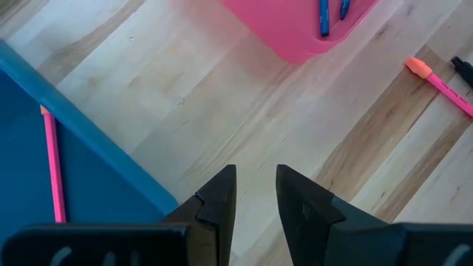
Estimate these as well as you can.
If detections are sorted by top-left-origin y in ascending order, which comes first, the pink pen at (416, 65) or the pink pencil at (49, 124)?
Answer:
the pink pen
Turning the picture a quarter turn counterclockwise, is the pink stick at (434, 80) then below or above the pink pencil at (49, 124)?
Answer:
above
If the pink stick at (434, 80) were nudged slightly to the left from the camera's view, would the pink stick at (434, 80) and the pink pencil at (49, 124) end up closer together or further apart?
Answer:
closer together
